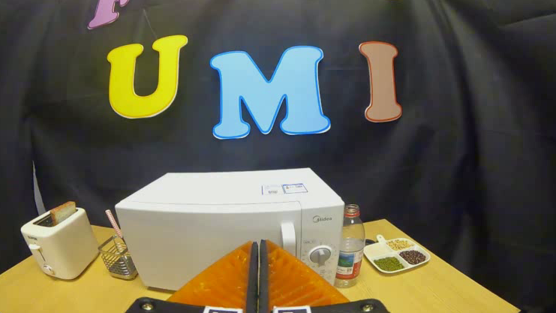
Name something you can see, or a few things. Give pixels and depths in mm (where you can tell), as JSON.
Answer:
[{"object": "white microwave", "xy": [220, 226], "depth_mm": 365}, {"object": "white toaster", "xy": [58, 242]}, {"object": "vertical handle", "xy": [289, 237], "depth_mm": 363}, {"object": "wooden table", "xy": [454, 308]}, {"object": "small wire basket", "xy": [120, 257]}, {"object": "clear bottle", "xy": [350, 247]}]

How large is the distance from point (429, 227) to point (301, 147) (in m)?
0.585

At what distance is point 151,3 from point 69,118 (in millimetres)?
592

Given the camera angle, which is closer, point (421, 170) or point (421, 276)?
point (421, 276)

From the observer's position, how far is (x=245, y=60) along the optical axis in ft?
2.250

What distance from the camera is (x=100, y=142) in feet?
2.263

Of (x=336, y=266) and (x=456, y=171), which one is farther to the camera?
(x=456, y=171)

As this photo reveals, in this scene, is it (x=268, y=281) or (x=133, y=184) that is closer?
(x=268, y=281)

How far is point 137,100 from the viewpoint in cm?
69.1

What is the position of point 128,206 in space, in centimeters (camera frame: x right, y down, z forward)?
(-25.3, 10.2, 35.8)

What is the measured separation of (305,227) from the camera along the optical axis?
1.234ft

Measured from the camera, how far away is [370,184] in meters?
0.739

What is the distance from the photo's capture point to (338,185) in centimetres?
73.5

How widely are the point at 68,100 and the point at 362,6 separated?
1154 mm

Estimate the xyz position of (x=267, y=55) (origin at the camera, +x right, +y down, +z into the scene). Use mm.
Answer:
(-29, -351, 687)

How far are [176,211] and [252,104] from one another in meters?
0.447

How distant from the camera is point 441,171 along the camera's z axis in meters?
0.698

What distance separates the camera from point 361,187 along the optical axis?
73.9cm
